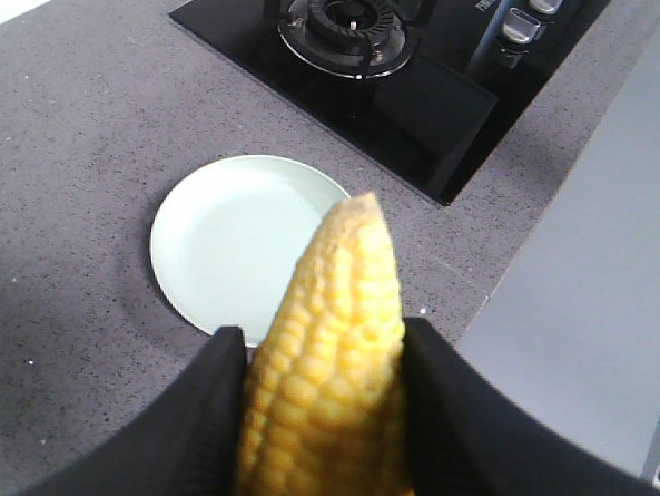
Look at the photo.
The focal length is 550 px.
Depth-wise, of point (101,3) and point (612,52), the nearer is point (101,3).
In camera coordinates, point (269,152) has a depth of 58.1 cm.
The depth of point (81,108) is 56.3 cm.
